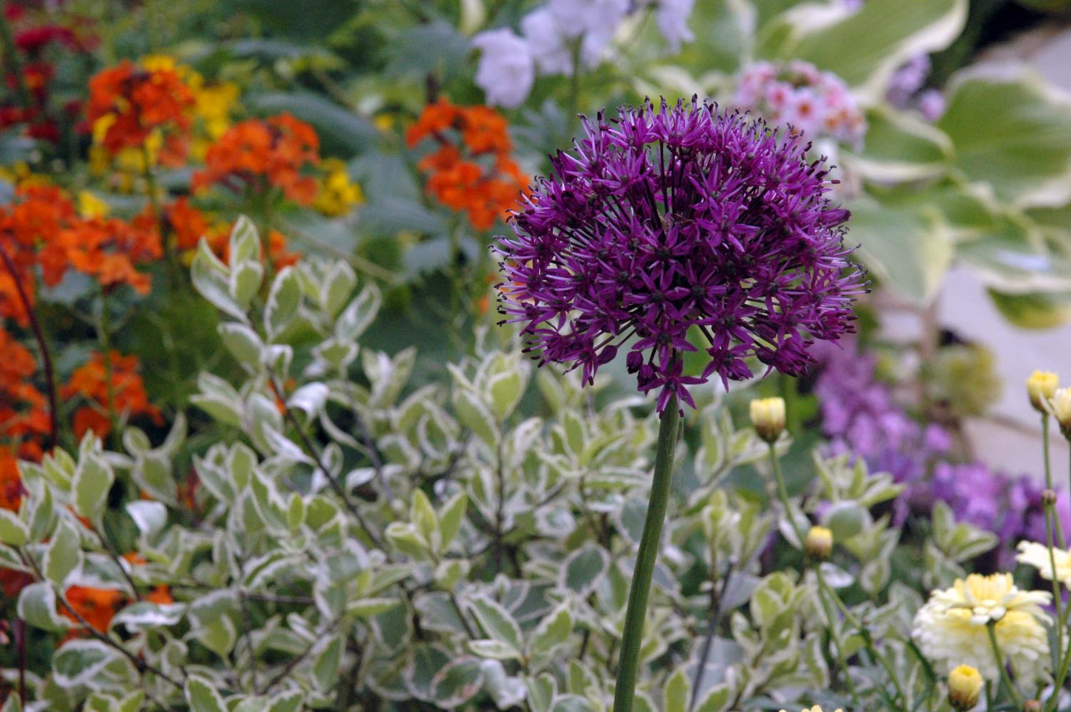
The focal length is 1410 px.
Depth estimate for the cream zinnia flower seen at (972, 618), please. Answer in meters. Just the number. 0.392
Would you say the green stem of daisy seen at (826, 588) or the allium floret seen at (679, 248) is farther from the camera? green stem of daisy
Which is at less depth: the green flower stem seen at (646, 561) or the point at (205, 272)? green flower stem seen at (646, 561)
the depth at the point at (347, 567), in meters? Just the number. 0.486
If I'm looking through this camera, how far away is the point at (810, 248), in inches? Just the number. 13.7
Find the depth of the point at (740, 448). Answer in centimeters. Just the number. 54.8
